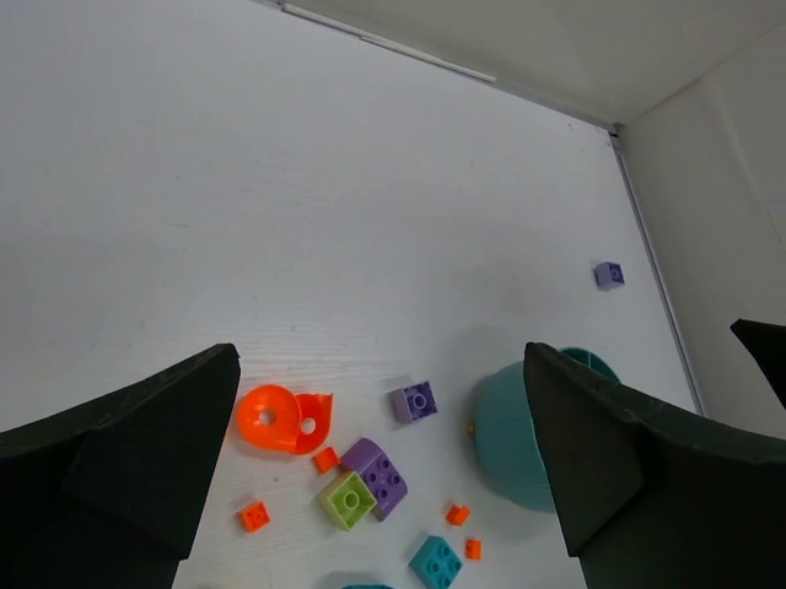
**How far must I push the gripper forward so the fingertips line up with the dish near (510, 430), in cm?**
Roughly 9.0 cm ahead of the tips.

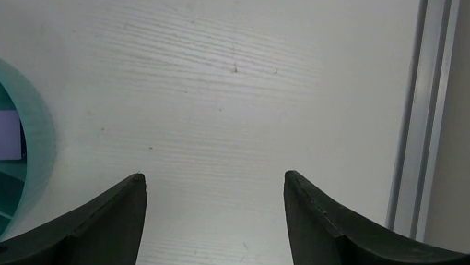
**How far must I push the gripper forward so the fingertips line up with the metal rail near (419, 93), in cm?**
Roughly 18.9 cm ahead of the tips.

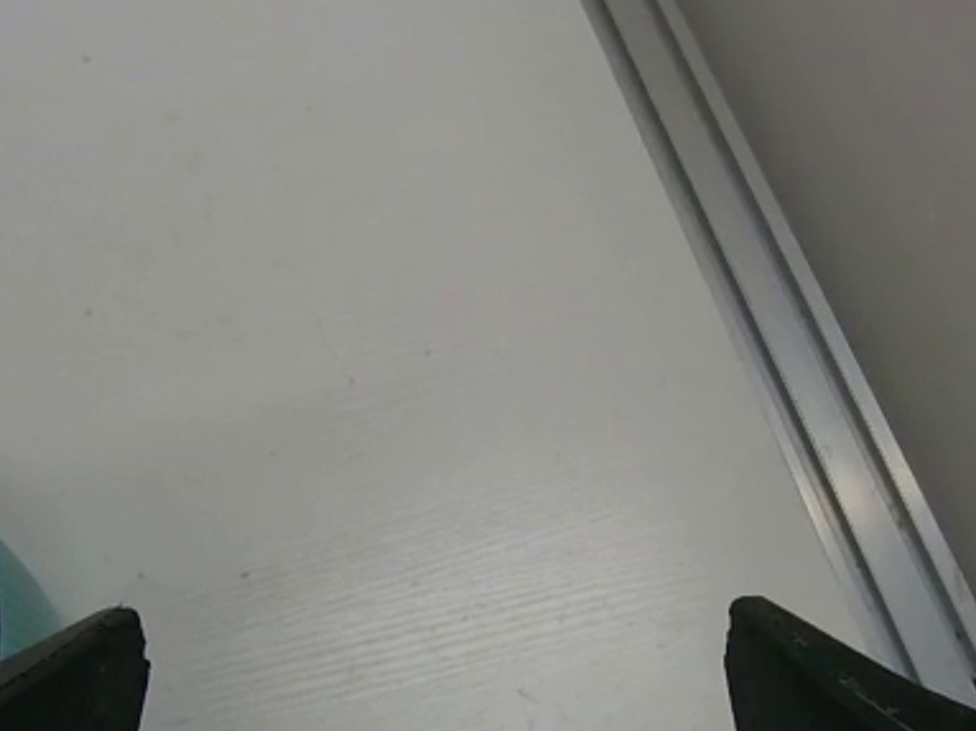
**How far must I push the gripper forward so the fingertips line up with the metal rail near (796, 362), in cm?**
Roughly 27.9 cm ahead of the tips.

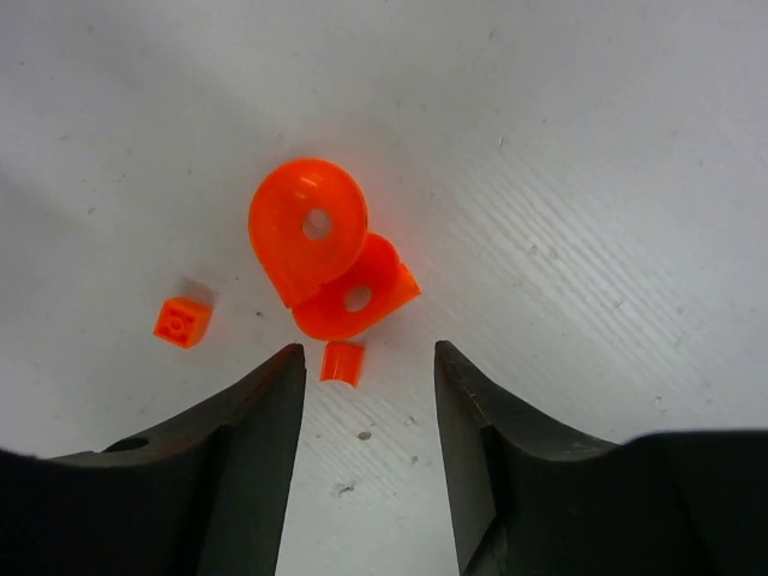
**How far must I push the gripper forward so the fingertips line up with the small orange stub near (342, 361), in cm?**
Roughly 2.4 cm ahead of the tips.

